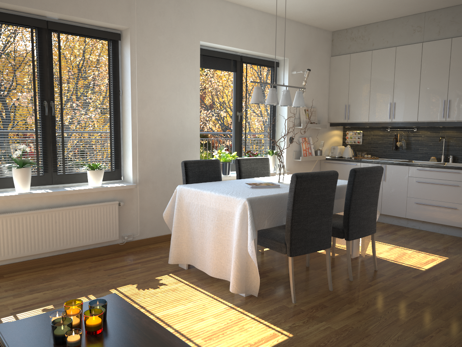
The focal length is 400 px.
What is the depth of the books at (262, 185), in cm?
359.5
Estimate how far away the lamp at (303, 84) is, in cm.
560.3
